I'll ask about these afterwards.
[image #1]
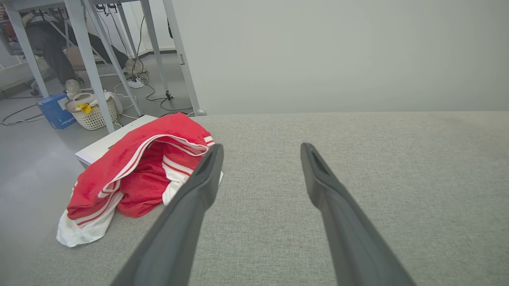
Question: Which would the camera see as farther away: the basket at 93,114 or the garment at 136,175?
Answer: The basket.

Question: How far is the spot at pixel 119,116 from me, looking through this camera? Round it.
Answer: 1.18 m.

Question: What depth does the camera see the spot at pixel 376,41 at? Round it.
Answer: 0.53 m.

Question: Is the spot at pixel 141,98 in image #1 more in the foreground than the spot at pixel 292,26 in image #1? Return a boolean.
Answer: False

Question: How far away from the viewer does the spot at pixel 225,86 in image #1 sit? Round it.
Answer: 0.66 m.

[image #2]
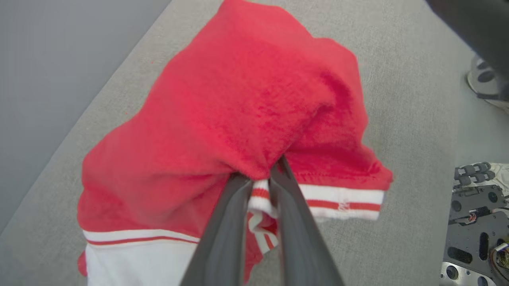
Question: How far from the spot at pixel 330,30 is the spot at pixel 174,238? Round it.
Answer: 0.39 m.

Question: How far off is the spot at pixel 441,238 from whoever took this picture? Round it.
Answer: 0.22 m.

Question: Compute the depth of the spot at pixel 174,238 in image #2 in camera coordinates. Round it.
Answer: 0.16 m.

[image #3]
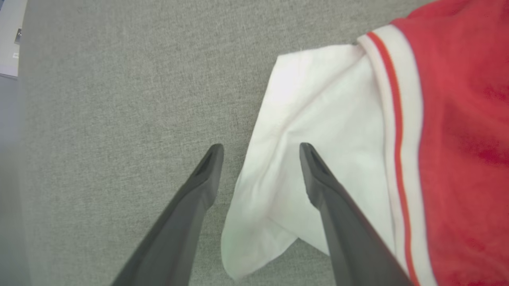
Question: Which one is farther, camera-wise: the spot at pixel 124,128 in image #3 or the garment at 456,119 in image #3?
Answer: The spot at pixel 124,128 in image #3.

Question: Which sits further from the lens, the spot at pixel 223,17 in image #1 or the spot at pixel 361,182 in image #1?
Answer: The spot at pixel 223,17 in image #1.

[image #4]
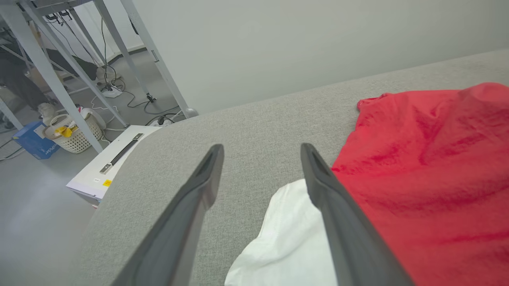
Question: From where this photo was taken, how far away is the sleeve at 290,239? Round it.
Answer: 0.18 m.

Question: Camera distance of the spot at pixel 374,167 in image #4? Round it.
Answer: 0.21 m.

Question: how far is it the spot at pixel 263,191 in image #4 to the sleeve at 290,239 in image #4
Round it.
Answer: 0.06 m.

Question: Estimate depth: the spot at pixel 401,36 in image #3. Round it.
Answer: 0.10 m.

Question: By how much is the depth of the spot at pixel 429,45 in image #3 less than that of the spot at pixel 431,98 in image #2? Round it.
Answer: 0.20 m.

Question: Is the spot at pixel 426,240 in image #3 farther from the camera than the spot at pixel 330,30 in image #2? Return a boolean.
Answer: False

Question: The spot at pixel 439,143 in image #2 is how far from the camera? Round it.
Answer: 0.27 m.

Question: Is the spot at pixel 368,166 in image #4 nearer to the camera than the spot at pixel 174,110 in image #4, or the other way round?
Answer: The spot at pixel 368,166 in image #4.

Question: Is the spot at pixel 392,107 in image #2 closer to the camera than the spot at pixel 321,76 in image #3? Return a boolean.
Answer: False

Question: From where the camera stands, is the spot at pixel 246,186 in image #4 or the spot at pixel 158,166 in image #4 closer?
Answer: The spot at pixel 246,186 in image #4.

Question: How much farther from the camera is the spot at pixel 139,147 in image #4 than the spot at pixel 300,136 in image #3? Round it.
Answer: 0.29 m.

